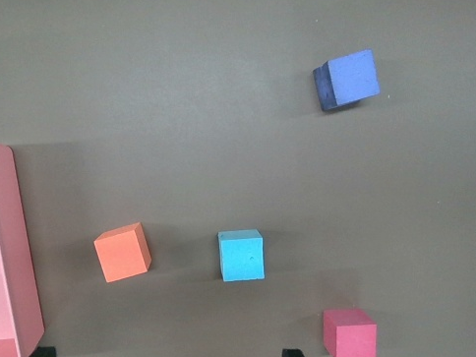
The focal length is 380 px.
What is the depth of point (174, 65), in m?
0.544
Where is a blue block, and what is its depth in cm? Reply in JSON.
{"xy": [241, 246], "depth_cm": 52.1}
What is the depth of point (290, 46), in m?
0.541
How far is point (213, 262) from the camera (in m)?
0.592
